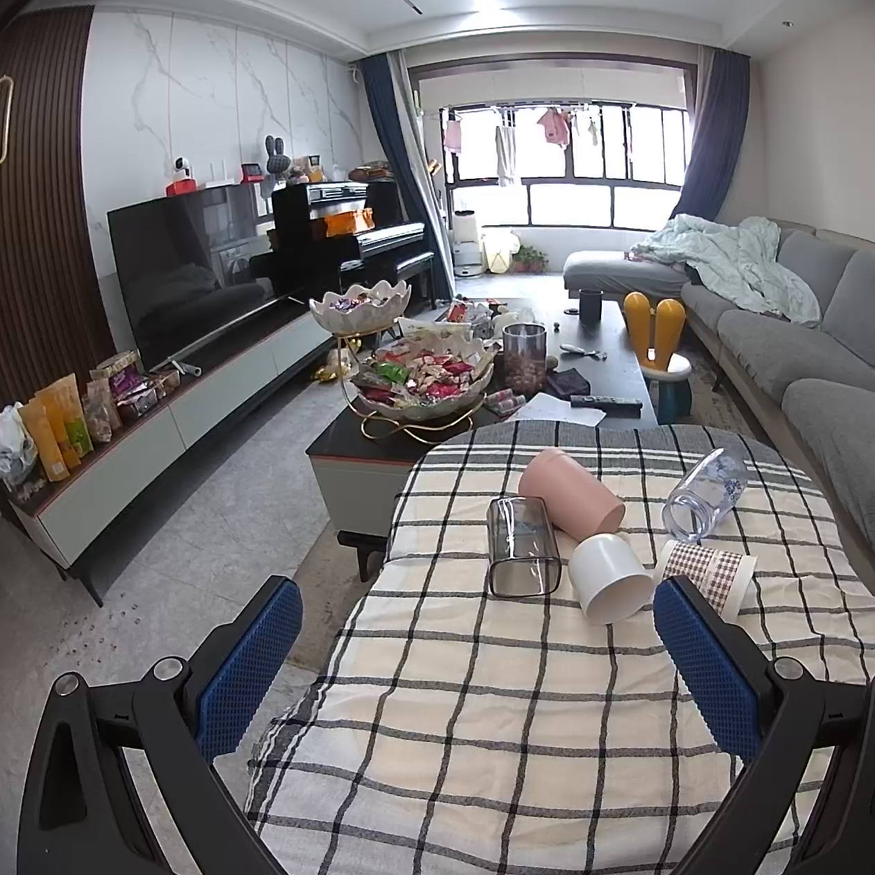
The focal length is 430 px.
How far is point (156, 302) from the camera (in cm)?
129.6
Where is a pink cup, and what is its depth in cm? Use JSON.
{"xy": [584, 508], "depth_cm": 42.2}
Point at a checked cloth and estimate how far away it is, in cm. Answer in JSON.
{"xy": [469, 740], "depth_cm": 27.9}
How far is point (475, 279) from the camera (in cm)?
411.2
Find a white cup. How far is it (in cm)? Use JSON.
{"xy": [611, 583], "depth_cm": 32.7}
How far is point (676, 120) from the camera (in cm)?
303.9
